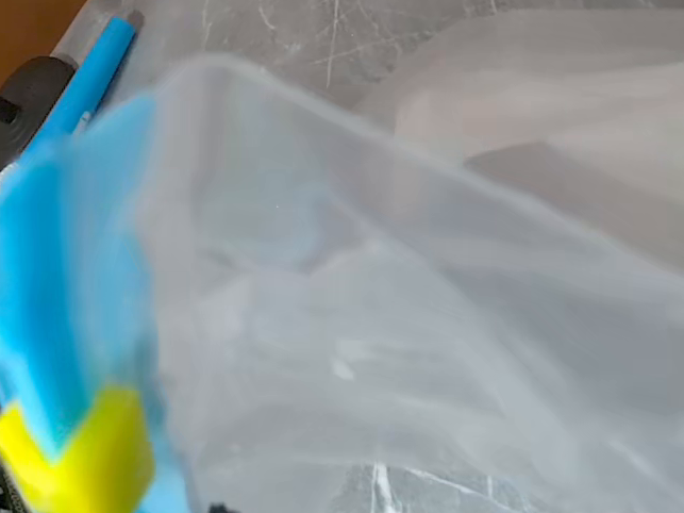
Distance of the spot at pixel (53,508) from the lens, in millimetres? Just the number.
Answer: 67
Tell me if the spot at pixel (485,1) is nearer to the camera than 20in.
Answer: Yes
